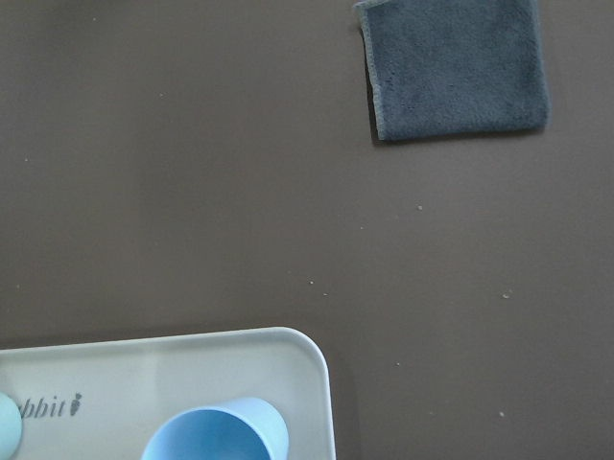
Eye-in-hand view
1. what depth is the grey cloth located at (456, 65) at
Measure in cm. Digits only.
32.8
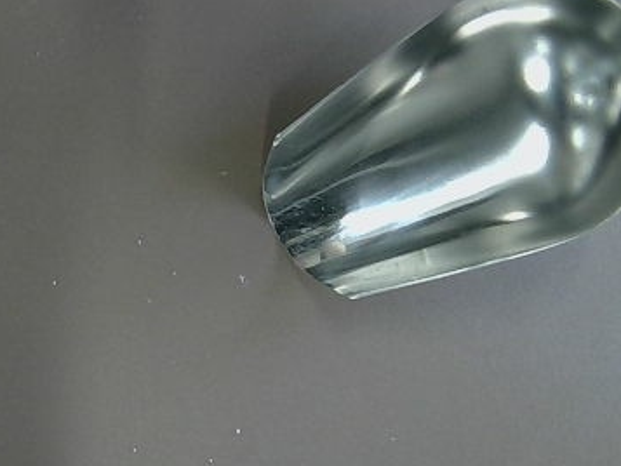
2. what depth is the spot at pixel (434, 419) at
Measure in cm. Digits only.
34.0
